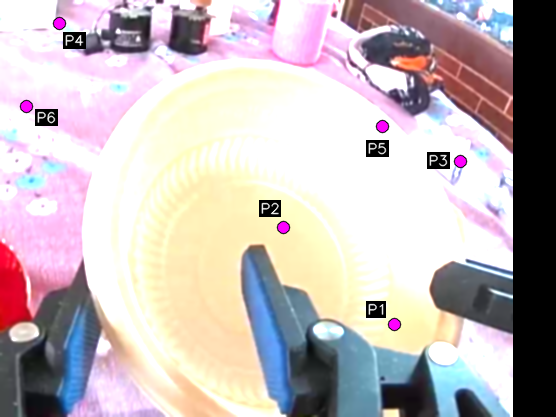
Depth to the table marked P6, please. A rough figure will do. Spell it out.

thirty-three centimetres

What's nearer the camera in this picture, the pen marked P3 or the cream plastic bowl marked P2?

the cream plastic bowl

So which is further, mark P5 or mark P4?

mark P4

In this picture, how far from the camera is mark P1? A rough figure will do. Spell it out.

sixteen centimetres

